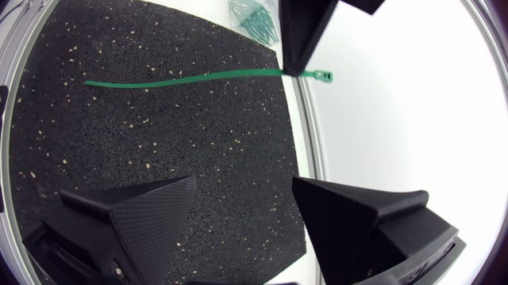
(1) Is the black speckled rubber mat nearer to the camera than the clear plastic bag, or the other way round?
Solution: the black speckled rubber mat
